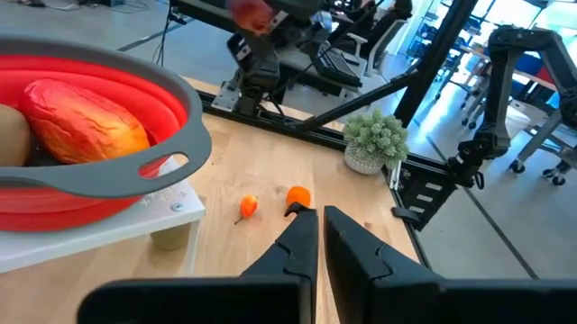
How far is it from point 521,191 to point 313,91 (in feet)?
10.778

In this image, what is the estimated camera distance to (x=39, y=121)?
22.3cm

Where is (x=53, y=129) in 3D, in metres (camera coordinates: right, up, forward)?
(-0.183, 0.027, 0.222)

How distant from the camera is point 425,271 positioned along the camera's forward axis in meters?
0.061

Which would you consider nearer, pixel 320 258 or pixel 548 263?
pixel 320 258

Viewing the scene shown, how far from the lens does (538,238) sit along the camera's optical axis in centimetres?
246.3

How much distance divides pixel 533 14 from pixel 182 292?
19.200 feet

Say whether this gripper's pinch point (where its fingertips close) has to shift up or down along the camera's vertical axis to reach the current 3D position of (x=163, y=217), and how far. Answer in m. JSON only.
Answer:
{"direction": "down", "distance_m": 0.024}

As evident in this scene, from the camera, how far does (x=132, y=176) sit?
154 mm

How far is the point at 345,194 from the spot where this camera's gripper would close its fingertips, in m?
0.496

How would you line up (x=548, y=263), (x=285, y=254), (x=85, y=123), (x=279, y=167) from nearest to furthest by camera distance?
(x=285, y=254)
(x=85, y=123)
(x=279, y=167)
(x=548, y=263)

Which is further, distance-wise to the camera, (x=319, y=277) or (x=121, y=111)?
(x=319, y=277)

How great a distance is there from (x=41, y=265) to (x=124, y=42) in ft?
11.504

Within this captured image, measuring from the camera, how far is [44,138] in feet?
0.750

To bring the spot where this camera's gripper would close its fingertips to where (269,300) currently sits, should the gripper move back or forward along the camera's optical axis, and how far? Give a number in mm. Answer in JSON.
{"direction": "back", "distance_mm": 74}

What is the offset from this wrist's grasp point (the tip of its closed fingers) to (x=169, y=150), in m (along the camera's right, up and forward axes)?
(-0.085, 0.028, 0.071)

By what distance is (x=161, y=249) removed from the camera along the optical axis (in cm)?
36.7

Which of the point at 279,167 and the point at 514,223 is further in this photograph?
the point at 514,223

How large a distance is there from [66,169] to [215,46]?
4245 mm

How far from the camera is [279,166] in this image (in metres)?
0.601

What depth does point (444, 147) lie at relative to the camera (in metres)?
3.395

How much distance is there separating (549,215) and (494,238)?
1.181m

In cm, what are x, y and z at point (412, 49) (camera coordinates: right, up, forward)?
(212.3, 202.2, 505.5)

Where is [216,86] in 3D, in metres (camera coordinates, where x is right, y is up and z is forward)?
(-0.210, 0.222, 0.830)

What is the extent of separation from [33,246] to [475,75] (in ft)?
19.079

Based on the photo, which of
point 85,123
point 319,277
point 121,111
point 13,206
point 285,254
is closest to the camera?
point 285,254

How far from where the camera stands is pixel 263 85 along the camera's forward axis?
26.42 inches
